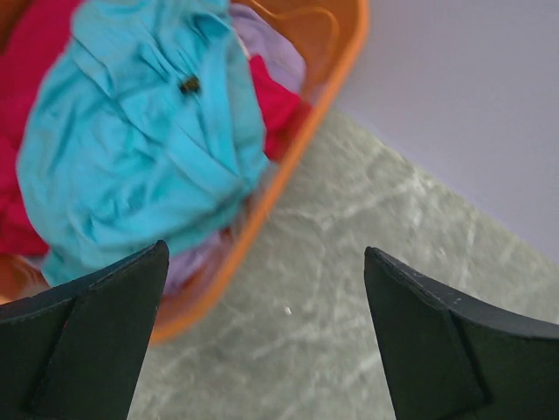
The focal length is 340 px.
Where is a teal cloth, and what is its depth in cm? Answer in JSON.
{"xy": [131, 162], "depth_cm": 26.3}
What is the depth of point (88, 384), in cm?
8.9
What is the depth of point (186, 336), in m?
0.377
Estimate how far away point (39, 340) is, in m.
0.071
